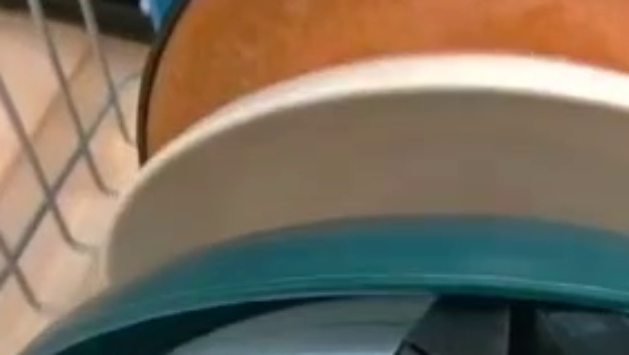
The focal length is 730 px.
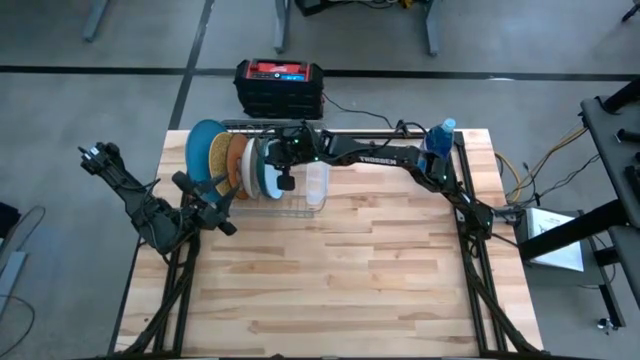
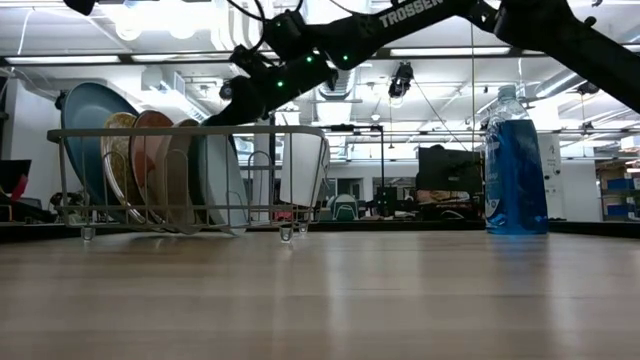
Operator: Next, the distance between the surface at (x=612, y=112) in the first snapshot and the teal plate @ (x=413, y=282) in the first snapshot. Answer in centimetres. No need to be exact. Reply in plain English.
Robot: It's about 4 cm.
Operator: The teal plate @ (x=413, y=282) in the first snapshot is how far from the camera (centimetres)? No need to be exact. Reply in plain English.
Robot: It's about 9 cm away.
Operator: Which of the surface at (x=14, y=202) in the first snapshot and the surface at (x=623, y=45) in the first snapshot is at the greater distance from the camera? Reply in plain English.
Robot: The surface at (x=14, y=202) in the first snapshot is further.
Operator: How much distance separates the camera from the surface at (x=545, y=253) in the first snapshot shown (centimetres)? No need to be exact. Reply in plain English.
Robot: Estimated at 9 cm.
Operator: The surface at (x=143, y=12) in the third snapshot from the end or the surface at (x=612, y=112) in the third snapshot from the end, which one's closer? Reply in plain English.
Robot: The surface at (x=612, y=112) in the third snapshot from the end is closest.
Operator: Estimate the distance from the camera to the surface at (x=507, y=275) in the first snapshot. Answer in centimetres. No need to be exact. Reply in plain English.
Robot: The camera is 8 cm from the surface at (x=507, y=275) in the first snapshot.
